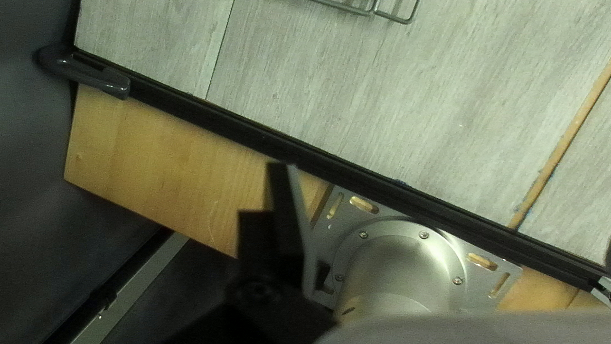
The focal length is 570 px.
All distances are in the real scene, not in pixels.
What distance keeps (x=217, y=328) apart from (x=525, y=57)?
0.453m

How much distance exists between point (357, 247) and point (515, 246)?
0.138 meters

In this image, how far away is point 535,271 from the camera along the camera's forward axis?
55.2 centimetres

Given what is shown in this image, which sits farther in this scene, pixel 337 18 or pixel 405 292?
pixel 337 18

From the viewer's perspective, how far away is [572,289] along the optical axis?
55.1 cm

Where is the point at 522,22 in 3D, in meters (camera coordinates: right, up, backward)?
(0.170, 0.119, -0.485)

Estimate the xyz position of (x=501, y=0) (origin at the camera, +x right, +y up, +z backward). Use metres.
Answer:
(0.154, 0.136, -0.483)

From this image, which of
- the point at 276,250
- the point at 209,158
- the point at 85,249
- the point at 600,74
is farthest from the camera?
the point at 85,249

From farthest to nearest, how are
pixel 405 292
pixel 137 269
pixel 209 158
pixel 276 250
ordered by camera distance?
1. pixel 137 269
2. pixel 209 158
3. pixel 405 292
4. pixel 276 250

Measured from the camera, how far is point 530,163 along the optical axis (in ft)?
1.708

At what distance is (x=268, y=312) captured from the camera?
0.100m

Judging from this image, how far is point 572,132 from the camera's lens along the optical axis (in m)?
0.506

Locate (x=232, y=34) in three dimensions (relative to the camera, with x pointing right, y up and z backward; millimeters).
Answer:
(-70, 130, -539)

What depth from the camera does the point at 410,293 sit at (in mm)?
446

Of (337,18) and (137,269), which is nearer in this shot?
(337,18)

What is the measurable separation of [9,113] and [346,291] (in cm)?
36.0

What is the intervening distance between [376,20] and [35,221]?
16.31 inches

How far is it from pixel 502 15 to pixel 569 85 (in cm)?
7.8

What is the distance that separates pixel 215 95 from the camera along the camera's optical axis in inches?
22.19

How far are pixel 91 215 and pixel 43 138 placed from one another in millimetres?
158

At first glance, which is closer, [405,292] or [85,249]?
[405,292]

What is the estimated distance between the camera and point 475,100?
51.3 centimetres

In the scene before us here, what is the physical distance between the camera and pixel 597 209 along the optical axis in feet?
1.711
